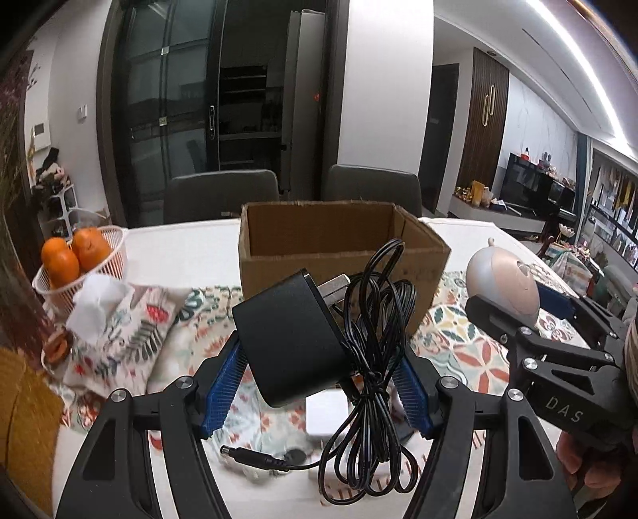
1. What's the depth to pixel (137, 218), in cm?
The z-distance from the camera to pixel (137, 218) is 139.8cm.
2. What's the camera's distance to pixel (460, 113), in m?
The camera is separated from pixel (460, 113) by 2.012m.
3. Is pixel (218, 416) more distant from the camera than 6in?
Nope.
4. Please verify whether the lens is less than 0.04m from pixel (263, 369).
Nope.
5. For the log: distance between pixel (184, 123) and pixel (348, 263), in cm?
Between pixel (184, 123) and pixel (348, 263), the distance is 150.6cm.
